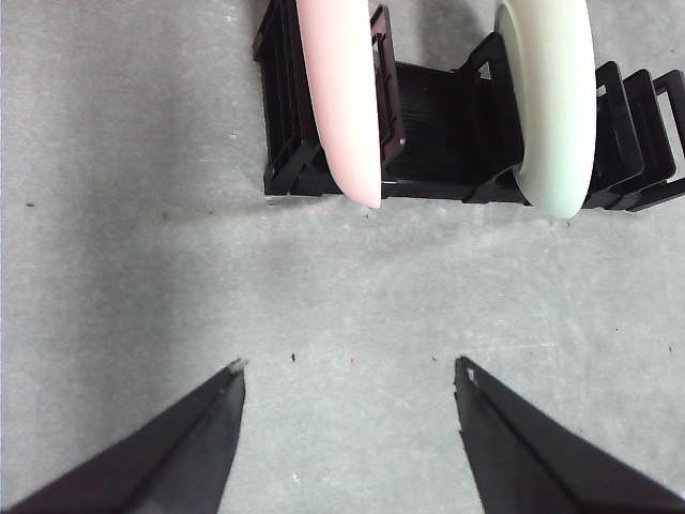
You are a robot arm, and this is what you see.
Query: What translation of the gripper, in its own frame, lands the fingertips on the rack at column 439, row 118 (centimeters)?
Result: right 8 centimetres, then up 4 centimetres, then forward 33 centimetres
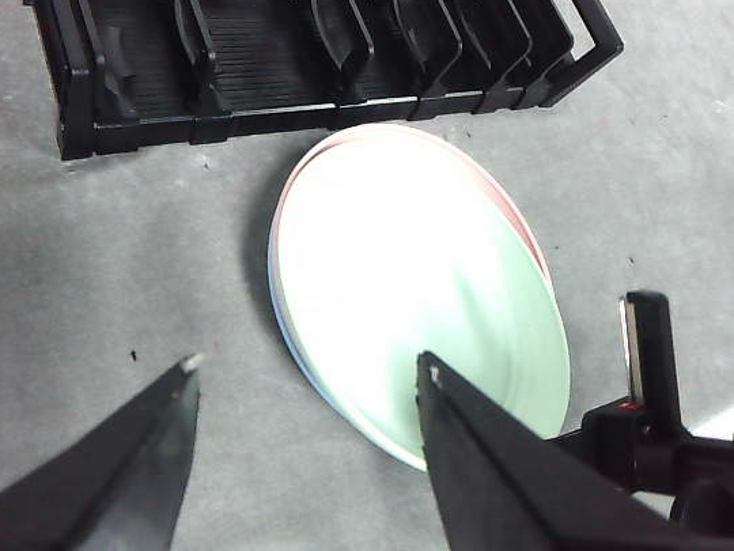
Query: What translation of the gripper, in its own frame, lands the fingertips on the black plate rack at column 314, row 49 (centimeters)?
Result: right 0 centimetres, then up 3 centimetres, then forward 34 centimetres
